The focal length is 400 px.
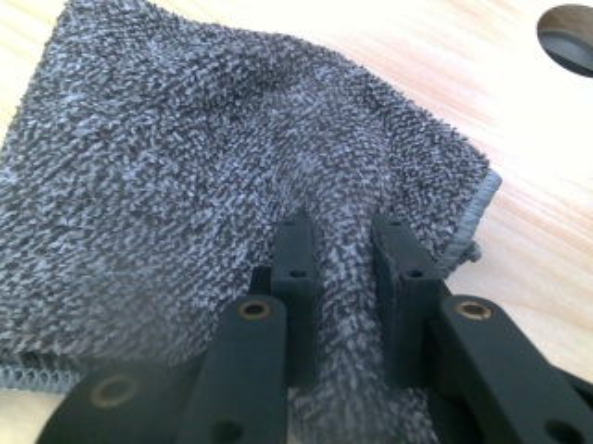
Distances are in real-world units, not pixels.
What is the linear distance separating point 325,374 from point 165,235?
0.168 ft

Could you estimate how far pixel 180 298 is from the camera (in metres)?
0.093

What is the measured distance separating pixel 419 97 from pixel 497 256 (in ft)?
0.256

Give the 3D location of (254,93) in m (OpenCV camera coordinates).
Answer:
(-0.014, -0.044, 0.138)

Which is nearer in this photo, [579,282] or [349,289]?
[349,289]

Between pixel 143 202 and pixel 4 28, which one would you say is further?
pixel 4 28

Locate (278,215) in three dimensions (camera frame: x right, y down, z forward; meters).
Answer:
(-0.005, -0.002, 0.106)

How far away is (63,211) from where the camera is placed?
96 millimetres

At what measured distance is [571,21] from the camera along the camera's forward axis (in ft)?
0.688

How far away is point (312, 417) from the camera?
7.6cm

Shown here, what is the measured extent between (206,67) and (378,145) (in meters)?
0.061

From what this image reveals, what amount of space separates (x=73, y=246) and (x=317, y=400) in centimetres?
6.5

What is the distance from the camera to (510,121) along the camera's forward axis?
0.178 m

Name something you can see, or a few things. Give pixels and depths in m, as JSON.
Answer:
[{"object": "grey terry cloth", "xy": [191, 185], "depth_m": 0.112}]

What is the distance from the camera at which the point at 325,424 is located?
0.075m

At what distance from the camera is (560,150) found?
0.173 metres

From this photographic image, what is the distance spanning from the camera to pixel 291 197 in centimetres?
10.8
